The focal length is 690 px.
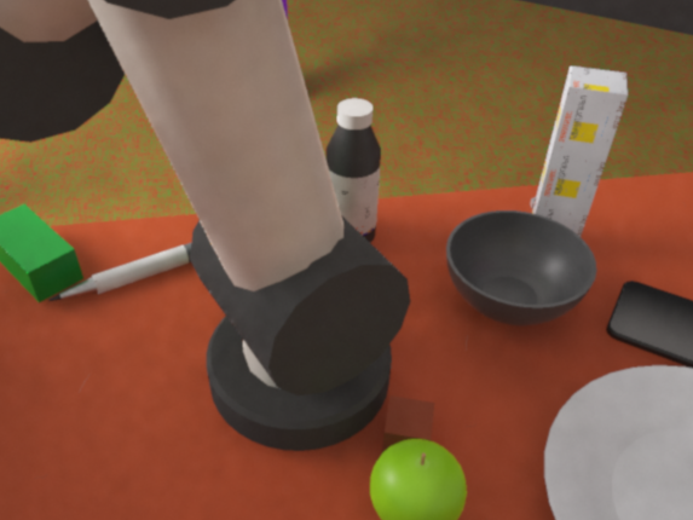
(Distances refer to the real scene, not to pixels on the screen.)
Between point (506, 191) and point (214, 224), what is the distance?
0.440 metres

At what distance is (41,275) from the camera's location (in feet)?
1.963

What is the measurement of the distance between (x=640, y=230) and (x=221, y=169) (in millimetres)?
506

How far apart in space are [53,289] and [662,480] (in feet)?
1.694

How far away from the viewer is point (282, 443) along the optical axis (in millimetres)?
496

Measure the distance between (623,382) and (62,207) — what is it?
1.482 metres

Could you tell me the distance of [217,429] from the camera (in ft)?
1.699

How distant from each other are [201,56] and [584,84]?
0.374 meters

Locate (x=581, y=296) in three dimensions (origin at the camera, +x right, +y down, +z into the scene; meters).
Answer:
(0.187, 0.030, 0.564)

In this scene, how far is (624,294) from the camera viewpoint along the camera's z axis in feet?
2.059

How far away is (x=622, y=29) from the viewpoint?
2521 millimetres

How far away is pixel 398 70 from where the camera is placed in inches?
88.90

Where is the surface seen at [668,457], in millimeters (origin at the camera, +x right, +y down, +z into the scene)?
(232, 143, 508)

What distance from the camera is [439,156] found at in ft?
6.203

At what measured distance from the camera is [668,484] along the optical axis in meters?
0.492

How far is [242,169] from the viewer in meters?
0.353

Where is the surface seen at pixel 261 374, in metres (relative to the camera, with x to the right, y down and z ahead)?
(-0.062, 0.084, 0.505)
